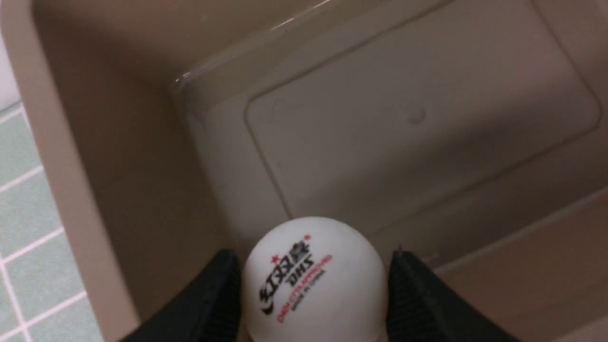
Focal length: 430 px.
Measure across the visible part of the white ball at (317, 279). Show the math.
True size ≈ 3.6 cm
Edge pixels: (242, 279), (386, 279)
Size in pixels = 386 - 242 = 144 px
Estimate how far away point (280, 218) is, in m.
0.235
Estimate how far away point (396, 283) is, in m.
0.107
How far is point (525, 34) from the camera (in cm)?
24.1
